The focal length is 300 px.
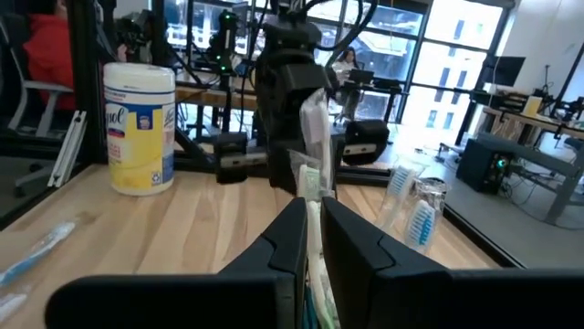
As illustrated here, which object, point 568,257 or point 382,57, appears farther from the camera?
point 382,57

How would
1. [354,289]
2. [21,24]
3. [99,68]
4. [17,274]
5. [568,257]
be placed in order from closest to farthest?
1. [354,289]
2. [17,274]
3. [99,68]
4. [21,24]
5. [568,257]

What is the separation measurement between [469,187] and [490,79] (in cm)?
143.8

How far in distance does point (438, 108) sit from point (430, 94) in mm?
274

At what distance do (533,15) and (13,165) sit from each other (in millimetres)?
5887

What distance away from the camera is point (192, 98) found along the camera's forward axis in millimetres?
1533

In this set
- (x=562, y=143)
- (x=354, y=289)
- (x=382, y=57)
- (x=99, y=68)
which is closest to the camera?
(x=354, y=289)

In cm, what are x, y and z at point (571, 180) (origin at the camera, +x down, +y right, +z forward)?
(16.5, 238.4, 249.3)

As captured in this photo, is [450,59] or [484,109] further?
[450,59]

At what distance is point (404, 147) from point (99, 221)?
3892 millimetres

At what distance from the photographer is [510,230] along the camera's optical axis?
232.5 cm

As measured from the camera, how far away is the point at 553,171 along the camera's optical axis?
2.629 metres

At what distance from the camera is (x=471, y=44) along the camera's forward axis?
14.952ft

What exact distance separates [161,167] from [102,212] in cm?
11.2

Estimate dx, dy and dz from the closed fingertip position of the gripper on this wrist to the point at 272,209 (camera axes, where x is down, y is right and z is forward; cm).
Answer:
(6.8, -4.3, 42.4)

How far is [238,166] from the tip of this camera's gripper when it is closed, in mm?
210

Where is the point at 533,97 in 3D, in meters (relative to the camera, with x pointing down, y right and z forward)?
(-0.630, 2.403, 2.907)

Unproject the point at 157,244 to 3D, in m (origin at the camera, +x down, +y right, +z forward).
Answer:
(0.113, -0.181, 0.401)

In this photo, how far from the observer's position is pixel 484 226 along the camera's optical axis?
2337mm

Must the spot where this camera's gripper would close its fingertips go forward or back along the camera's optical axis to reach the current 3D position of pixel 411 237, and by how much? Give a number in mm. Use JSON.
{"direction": "forward", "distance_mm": 89}

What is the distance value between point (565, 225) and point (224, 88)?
3.039m

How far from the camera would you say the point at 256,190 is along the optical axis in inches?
23.28

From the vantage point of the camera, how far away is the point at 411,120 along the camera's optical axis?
4.898 m

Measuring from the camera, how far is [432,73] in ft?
15.363

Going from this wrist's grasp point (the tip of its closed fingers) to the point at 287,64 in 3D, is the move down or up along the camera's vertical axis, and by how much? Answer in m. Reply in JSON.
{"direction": "up", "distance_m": 0.114}

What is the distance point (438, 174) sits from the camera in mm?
3280

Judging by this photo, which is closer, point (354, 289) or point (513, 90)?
point (354, 289)
